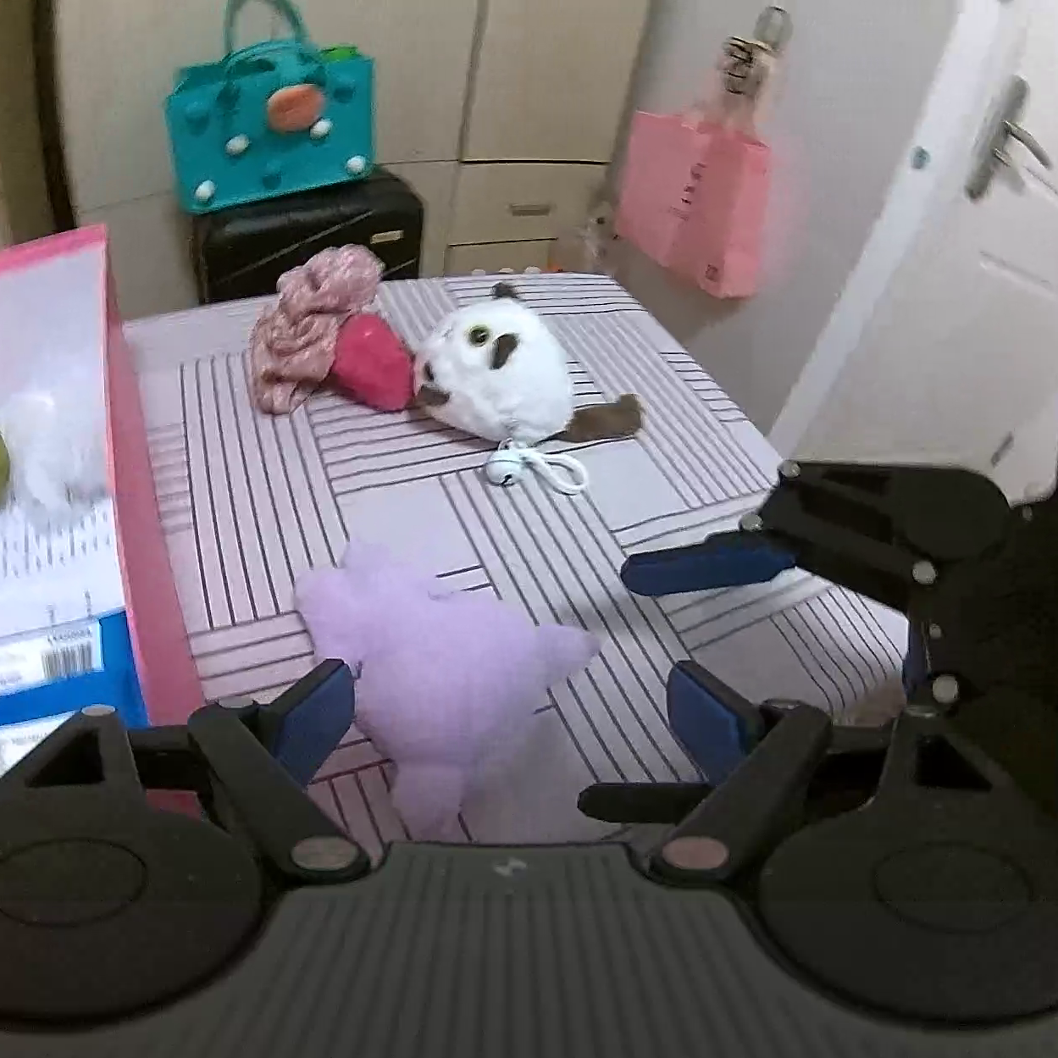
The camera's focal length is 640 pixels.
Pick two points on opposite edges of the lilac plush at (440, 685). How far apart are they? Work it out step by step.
Physical size: about 11.1 cm
Edge pixels: (302, 576), (516, 745)
Apparent size = sqrt((516 - 302)^2 + (745 - 576)^2) = 273 px
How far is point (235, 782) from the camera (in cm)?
7.4
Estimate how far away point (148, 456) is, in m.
0.293
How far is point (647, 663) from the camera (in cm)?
27.3
